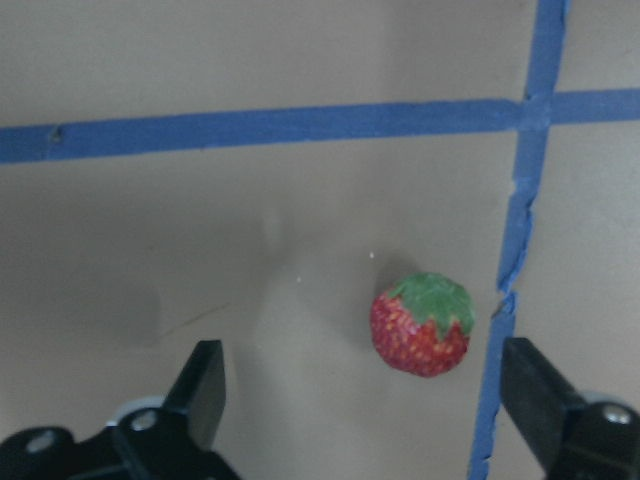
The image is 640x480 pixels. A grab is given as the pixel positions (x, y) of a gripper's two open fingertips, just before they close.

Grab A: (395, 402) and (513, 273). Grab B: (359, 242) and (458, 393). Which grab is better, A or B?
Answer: B

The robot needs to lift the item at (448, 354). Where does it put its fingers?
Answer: [[362, 386], [481, 251]]

